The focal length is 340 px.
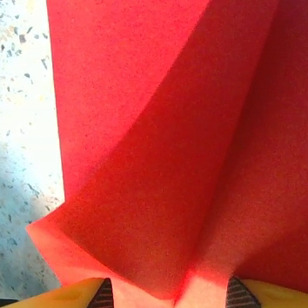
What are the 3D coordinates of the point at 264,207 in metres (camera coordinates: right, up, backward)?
(0.026, -0.012, -0.077)

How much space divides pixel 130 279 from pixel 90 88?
5.7 centimetres

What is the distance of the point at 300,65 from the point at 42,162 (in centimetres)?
9.3

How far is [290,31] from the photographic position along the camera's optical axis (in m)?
0.066

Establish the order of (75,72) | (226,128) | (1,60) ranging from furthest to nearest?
(1,60)
(75,72)
(226,128)

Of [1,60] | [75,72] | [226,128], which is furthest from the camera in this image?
[1,60]

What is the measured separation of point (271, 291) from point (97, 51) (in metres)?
0.077

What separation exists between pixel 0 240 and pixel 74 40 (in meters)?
0.104

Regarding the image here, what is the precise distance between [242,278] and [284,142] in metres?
0.038

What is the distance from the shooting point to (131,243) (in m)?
0.092

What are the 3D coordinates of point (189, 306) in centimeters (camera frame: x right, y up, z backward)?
(1.0, -4.5, -9.9)

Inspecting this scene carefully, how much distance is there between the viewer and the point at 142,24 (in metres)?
0.086

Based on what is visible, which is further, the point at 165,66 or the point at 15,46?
the point at 15,46

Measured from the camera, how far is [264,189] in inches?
3.00

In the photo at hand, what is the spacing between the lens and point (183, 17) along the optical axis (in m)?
0.079

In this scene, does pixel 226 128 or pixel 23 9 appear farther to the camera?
pixel 23 9

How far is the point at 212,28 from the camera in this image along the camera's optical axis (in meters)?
0.068

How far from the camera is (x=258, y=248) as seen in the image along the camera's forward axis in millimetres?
81

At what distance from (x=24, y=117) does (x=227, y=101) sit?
8.1 centimetres

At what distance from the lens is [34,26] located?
0.110 m

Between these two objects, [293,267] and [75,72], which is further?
[75,72]

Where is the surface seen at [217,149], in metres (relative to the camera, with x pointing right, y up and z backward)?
(0.014, 0.001, -0.077)

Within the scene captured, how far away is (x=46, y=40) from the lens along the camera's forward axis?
108 mm
